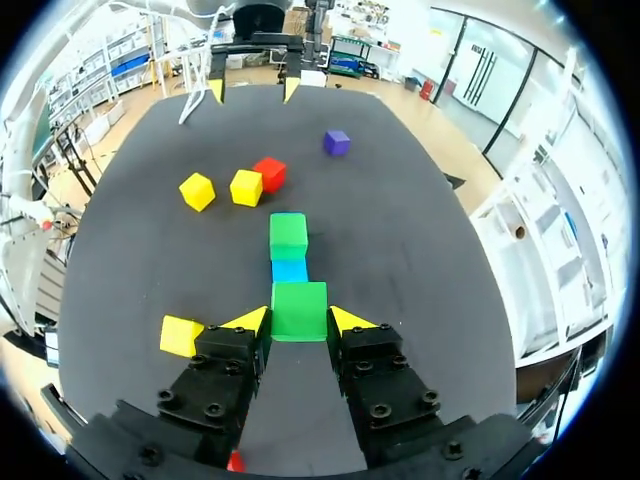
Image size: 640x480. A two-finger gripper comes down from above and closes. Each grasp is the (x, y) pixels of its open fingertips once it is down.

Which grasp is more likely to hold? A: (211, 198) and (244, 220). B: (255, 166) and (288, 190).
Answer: B

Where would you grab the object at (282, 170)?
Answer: [[228, 177], [293, 191]]

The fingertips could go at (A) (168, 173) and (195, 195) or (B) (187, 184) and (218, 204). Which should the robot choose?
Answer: B

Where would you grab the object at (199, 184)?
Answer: [[180, 213], [214, 180]]

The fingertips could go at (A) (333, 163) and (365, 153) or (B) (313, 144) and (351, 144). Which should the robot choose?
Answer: B

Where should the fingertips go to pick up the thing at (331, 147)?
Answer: [[316, 149], [351, 143]]

